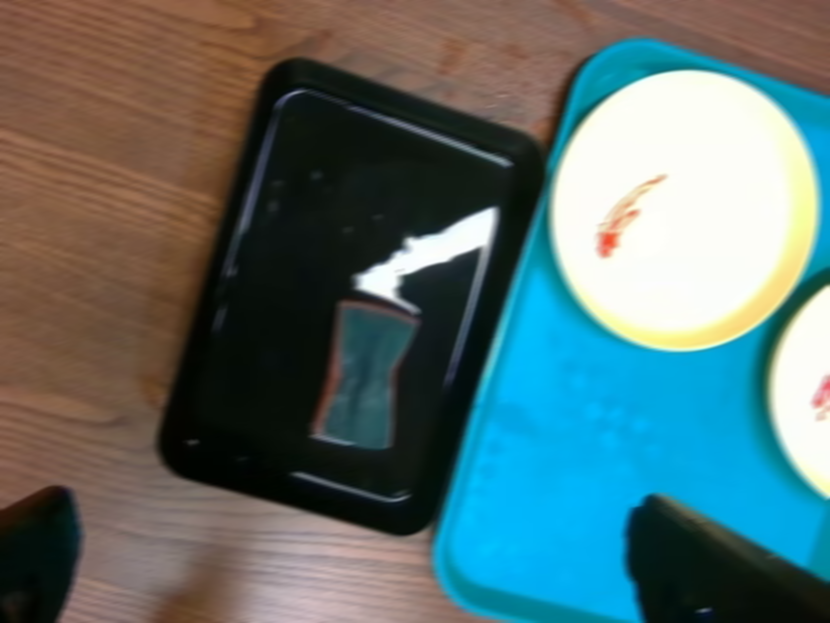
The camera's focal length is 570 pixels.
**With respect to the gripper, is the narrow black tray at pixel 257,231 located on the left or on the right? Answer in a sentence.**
With the gripper as reference, the narrow black tray at pixel 257,231 sits to the left.

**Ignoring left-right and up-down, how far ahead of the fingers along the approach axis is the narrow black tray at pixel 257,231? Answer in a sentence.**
Ignoring sideways offset, the narrow black tray at pixel 257,231 is ahead of the fingertips along the tool axis by 11.8 inches.

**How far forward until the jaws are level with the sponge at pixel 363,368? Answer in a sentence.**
To be level with the sponge at pixel 363,368, the gripper must still advance 10.6 inches.

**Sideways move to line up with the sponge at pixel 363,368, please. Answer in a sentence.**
To line the gripper up with the sponge at pixel 363,368, it needs to move 0.2 inches to the right.

